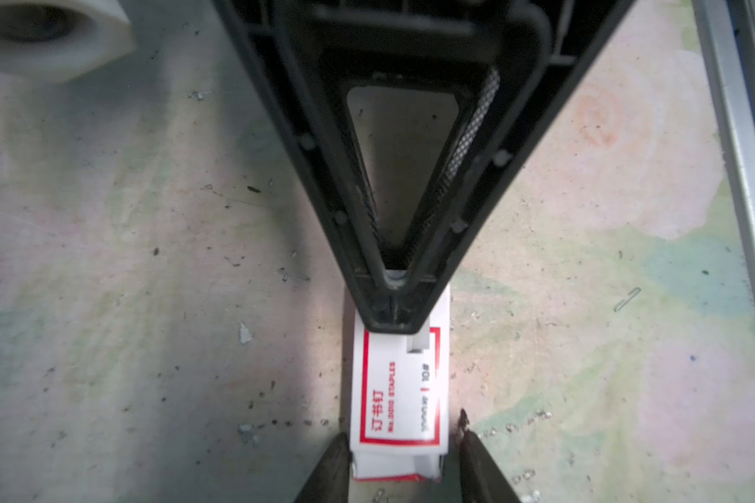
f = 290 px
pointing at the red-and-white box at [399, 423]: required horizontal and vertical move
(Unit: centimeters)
left 0.1 cm, then up 1.3 cm
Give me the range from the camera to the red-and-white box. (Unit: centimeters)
about 8.6 cm
